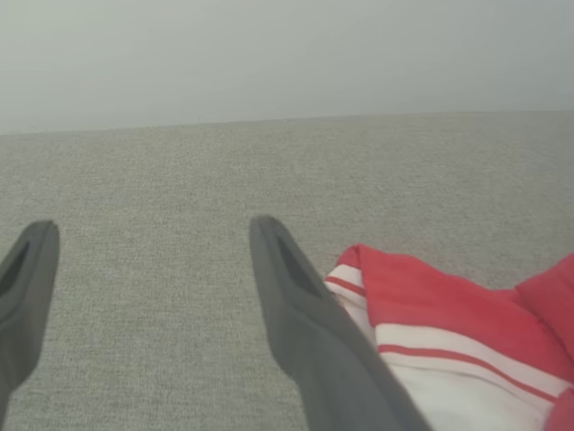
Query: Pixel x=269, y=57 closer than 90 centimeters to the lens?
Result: yes
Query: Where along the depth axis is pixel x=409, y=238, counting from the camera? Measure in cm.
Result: Maybe 31.4 centimeters.
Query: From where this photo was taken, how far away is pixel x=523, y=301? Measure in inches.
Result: I'd estimate 10.0 inches.
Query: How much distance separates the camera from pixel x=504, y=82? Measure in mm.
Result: Roughly 704 millimeters.
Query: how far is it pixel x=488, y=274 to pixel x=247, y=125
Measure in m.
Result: Just about 0.261 meters.
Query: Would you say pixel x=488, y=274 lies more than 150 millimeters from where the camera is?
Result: yes
